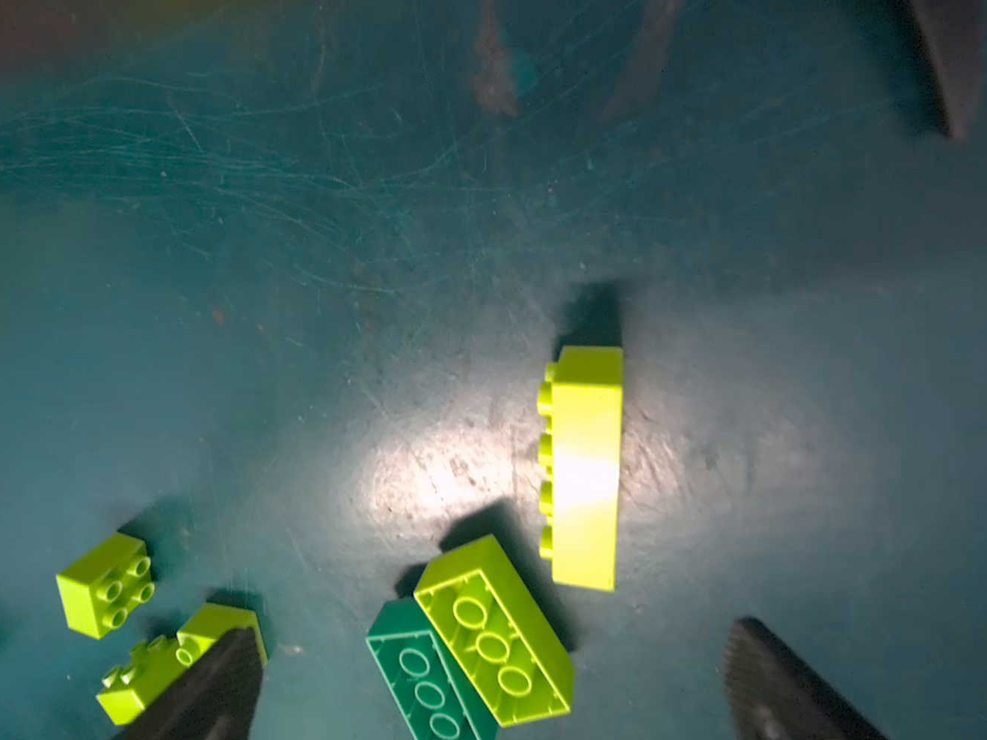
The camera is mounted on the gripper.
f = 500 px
the short lime brick near <472, 595> width across: 1.5 inches
the short lime brick near <472, 595> observed depth: 7.3 inches
